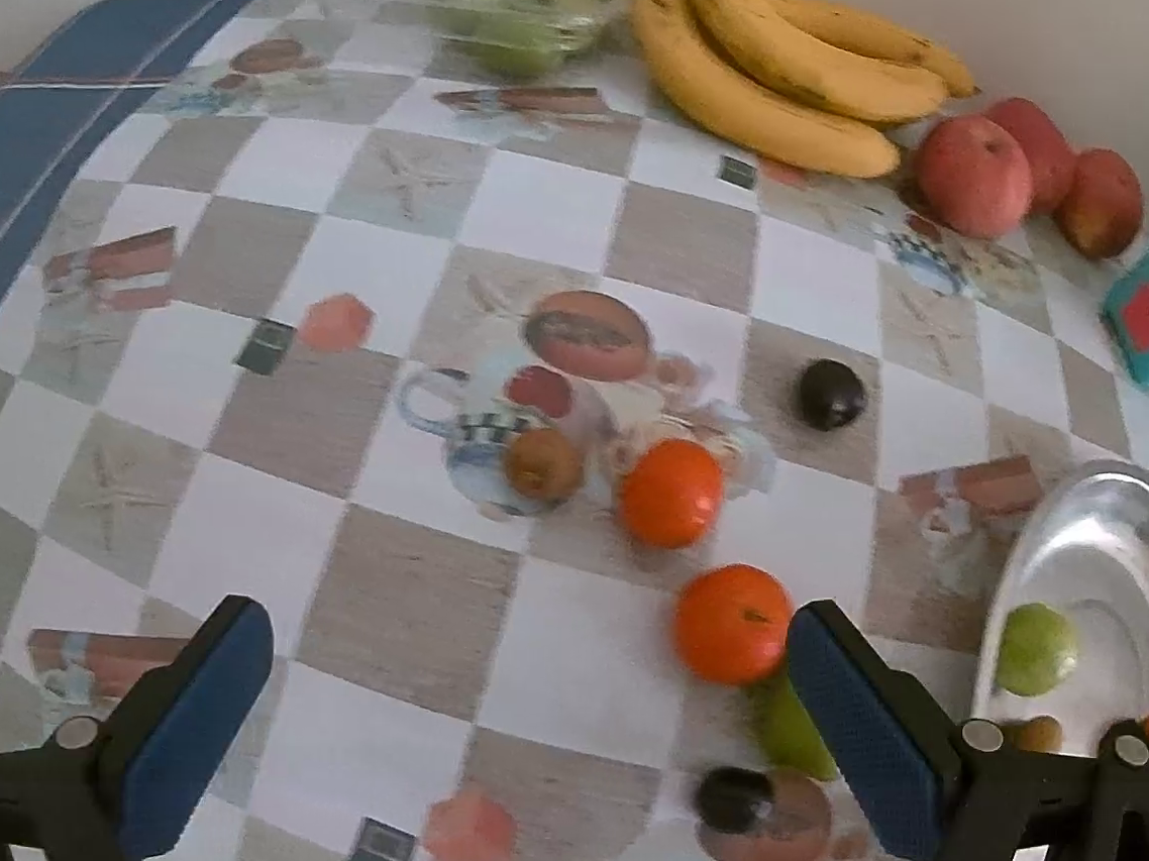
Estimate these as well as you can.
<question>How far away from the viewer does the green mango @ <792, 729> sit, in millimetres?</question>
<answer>Estimated at 165 millimetres.</answer>
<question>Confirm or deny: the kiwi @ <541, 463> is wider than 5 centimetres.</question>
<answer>No.</answer>
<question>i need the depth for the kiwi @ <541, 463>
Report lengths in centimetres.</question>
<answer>20.5 centimetres from the camera.</answer>
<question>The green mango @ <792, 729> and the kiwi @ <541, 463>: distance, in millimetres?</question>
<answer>~121 millimetres</answer>
